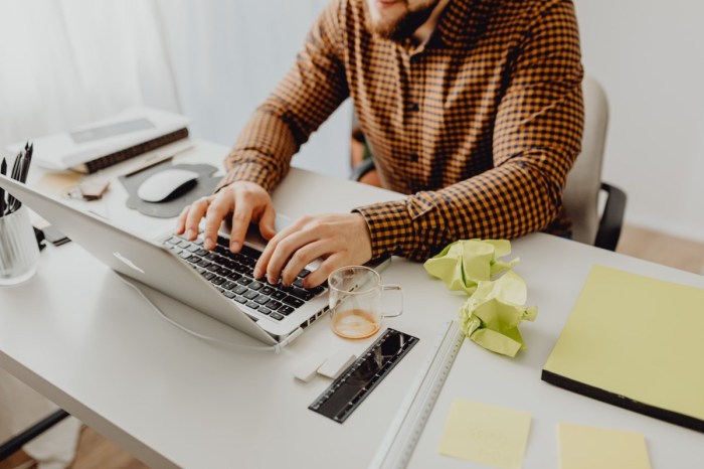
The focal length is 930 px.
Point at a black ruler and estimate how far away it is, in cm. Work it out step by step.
Position in the image: (363, 375)
Edges: (323, 415), (407, 334)
Apparent size = sqrt((407 - 323)**2 + (415 - 334)**2) = 117 px
Real size ~ 12.0 cm
Depth = focal length * real size / apparent size = 930 * 12.0 / 117 = 95.4 cm
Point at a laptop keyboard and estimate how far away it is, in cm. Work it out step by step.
Position in the image: (242, 278)
Edges: (166, 240), (303, 304)
Apparent size = sqrt((303 - 166)**2 + (304 - 240)**2) = 151 px
Real size ~ 17.5 cm
Depth = focal length * real size / apparent size = 930 * 17.5 / 151 = 107.8 cm
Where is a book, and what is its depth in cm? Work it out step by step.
Position in the image: (108, 140)
Edges: (9, 150), (188, 122)
Apparent size = sqrt((188 - 9)**2 + (150 - 122)**2) = 181 px
Real size ~ 28.2 cm
Depth = focal length * real size / apparent size = 930 * 28.2 / 181 = 144.9 cm
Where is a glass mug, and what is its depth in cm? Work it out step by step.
Position in the image: (358, 301)
Edges: (356, 266), (359, 338)
Apparent size = sqrt((359 - 356)**2 + (338 - 266)**2) = 72 px
Real size ~ 8.1 cm
Depth = focal length * real size / apparent size = 930 * 8.1 / 72 = 104.6 cm
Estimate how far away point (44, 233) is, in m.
1.201
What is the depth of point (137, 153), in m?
1.459
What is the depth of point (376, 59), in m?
1.452
